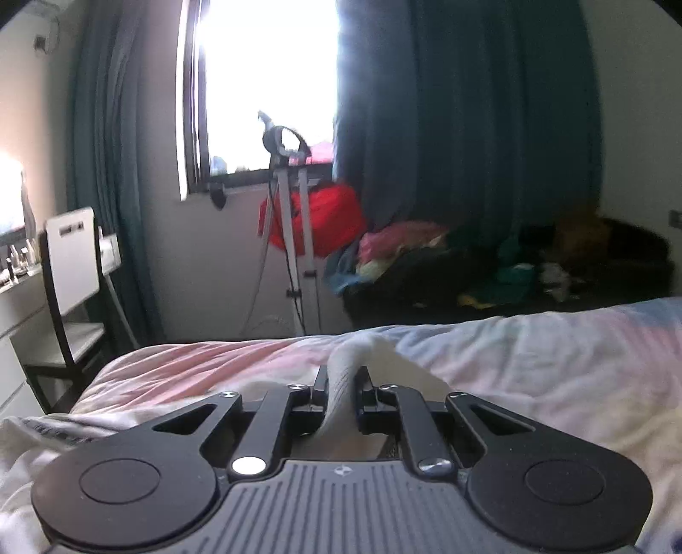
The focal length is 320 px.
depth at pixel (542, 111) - 1.327 m.
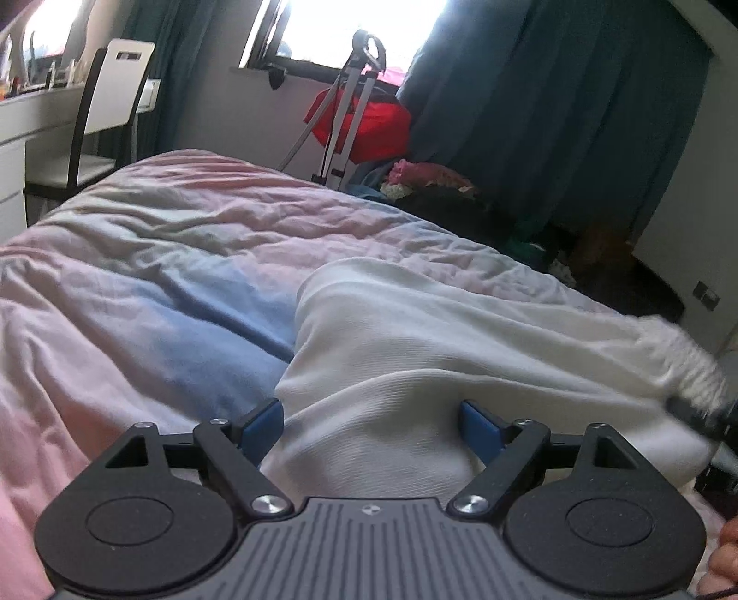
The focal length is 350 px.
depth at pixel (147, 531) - 0.045 m.
